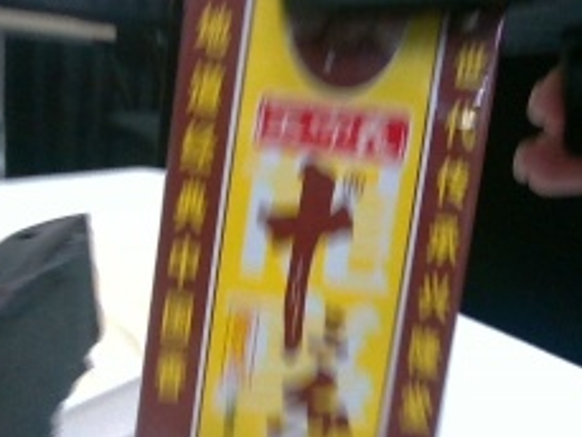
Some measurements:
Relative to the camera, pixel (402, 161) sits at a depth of 91 millimetres.
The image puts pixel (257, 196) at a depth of 93 millimetres.
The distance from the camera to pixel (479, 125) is 90 millimetres.
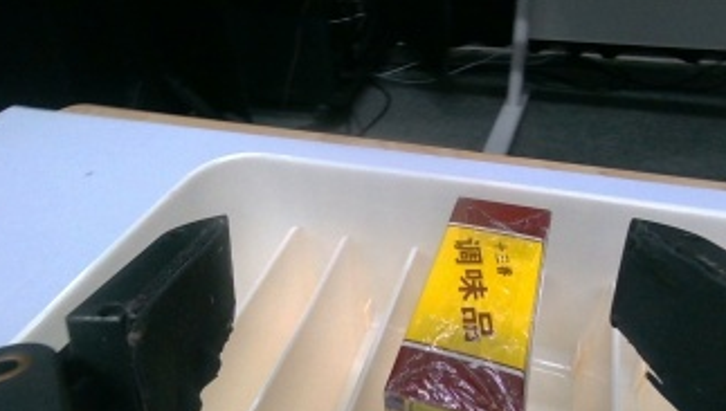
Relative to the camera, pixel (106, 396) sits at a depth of 64 millimetres.
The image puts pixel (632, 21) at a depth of 1457 millimetres.
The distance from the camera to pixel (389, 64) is 2070 millimetres.
